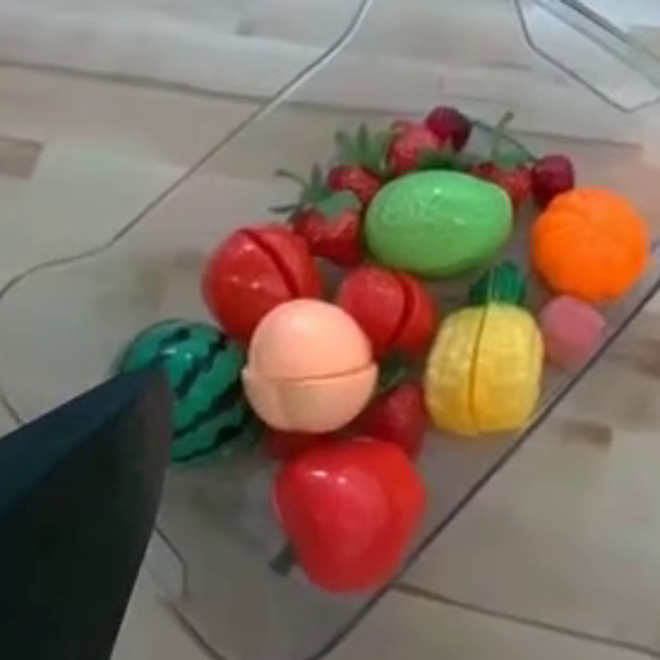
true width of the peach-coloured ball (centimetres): 5
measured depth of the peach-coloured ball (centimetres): 29
